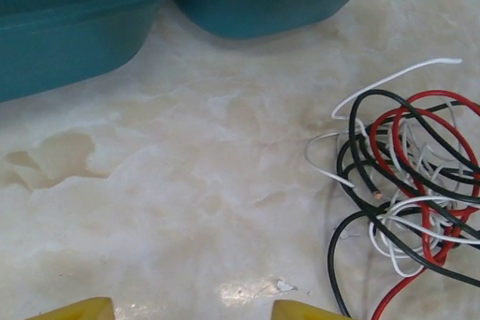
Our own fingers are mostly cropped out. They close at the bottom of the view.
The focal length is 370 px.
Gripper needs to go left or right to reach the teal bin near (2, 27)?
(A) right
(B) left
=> B
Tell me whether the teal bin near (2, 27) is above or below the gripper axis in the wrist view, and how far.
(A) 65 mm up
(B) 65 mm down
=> A
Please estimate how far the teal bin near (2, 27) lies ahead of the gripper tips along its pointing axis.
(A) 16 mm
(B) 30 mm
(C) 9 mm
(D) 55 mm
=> D
